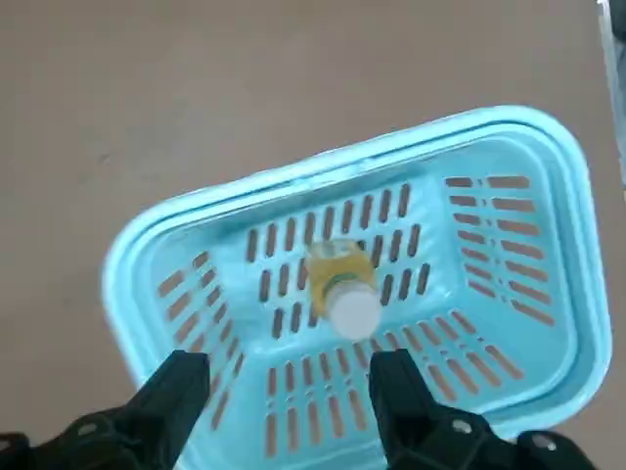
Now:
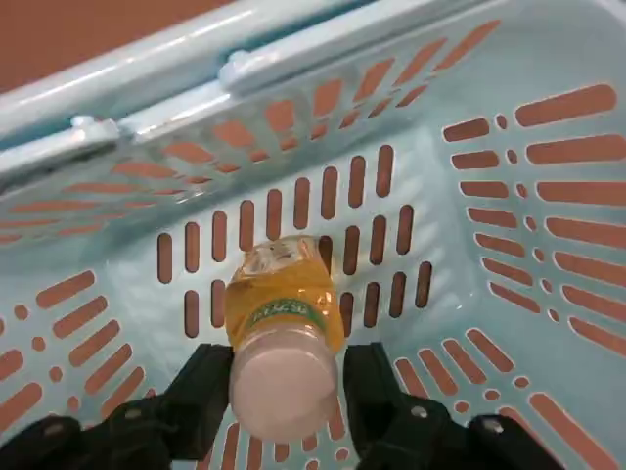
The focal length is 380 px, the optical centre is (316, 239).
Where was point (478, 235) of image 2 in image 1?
[462, 248]
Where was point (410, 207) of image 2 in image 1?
[418, 225]
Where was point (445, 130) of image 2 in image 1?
[446, 179]
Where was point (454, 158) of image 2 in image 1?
[450, 197]
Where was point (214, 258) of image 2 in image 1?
[285, 249]
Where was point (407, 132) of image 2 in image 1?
[420, 177]
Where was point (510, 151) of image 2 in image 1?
[483, 199]
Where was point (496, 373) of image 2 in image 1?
[466, 334]
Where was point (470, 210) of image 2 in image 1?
[458, 231]
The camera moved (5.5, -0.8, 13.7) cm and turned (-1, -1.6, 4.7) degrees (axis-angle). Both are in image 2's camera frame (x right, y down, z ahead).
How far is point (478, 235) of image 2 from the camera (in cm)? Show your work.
In image 1: (462, 248)
Lens distortion: small
With the camera's turn undone = (462, 248) rotated by (1, 1.6, -4.7) degrees = (474, 229)
Parallax in y = 229 - 235 = -6 px, too small to triangulate
Depth ≈ 26.6 cm
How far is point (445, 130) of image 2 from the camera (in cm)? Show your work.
In image 1: (446, 179)
Lens distortion: small
With the camera's turn undone = (446, 179) rotated by (1, 1.6, -4.7) degrees = (453, 161)
Parallax in y = 161 - 130 = 31 px
Pixels from centre = 161 - 239 = -78 px
Depth = (focal length × move down - pixels from centre × move ahead) / parallax = (380 × (-0.8) - (-78) × 13.7) / 31 = (-304 - (-1068.6)) / 31 = 764.6 / 31 = 24.7 cm
